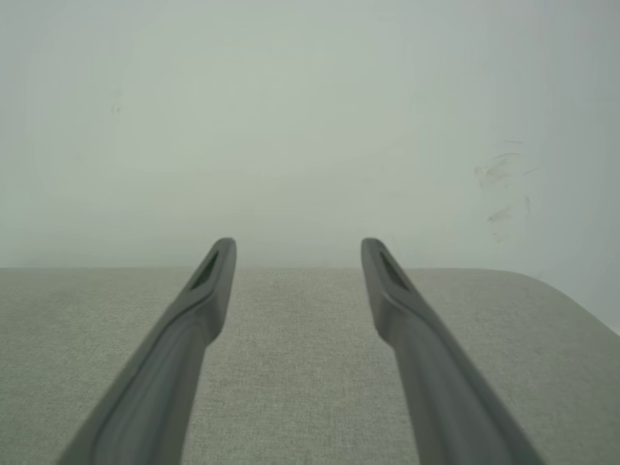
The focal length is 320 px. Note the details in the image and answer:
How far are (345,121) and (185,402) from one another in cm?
58.3

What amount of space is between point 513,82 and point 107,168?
79.7 centimetres

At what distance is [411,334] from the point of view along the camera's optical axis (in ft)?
0.239

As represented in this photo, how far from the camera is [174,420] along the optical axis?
0.062 metres

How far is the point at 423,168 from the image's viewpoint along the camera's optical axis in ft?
2.025

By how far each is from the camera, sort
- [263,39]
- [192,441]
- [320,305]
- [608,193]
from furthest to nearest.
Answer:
[608,193] → [263,39] → [320,305] → [192,441]

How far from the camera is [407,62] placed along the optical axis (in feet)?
1.811

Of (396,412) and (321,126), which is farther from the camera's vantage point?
(321,126)

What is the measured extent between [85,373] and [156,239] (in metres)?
0.436

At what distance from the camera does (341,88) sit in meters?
0.568

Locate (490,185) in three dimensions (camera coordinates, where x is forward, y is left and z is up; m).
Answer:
(0.628, -0.353, 0.093)

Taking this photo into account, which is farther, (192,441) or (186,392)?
(192,441)

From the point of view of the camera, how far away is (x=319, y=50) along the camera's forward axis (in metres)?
0.546

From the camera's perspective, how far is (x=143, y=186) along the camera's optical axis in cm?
63.9

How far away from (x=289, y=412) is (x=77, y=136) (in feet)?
2.202

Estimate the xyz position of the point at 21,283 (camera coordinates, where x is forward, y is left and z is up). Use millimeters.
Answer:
(453, 447, -80)

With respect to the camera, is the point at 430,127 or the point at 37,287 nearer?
the point at 37,287

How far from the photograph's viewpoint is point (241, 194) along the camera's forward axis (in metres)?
0.641

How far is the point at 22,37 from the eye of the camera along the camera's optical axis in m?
0.540

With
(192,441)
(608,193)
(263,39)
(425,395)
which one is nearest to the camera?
(425,395)

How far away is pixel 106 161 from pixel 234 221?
0.949ft

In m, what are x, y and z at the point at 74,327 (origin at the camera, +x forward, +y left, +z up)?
(0.346, 0.273, -0.110)

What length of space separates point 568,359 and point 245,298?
351mm
